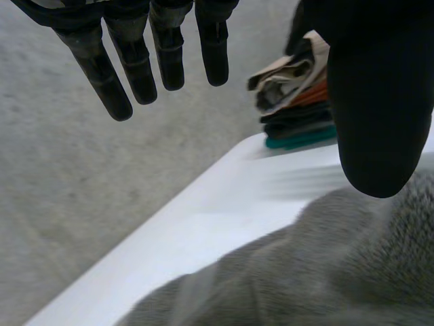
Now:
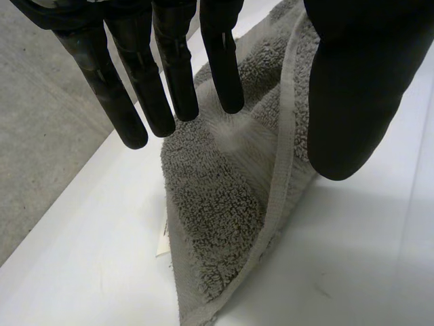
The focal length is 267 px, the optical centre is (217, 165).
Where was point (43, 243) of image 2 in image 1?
out of view
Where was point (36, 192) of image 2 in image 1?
out of view
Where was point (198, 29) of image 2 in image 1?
[193, 182]
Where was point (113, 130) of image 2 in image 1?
[78, 279]
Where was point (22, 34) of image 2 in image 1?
[22, 185]
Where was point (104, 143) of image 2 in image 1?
[62, 296]
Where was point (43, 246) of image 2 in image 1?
out of view
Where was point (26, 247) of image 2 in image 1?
out of view
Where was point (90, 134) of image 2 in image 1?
[52, 282]
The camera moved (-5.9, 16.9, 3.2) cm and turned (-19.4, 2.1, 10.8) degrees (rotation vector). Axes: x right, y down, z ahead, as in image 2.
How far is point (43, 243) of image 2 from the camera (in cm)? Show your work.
Same point in image 1: out of view, so can't triangulate
Estimated depth ≈ 39.4 cm
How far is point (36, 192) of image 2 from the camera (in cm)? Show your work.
Same point in image 1: out of view, so can't triangulate
Estimated depth ≈ 47.8 cm
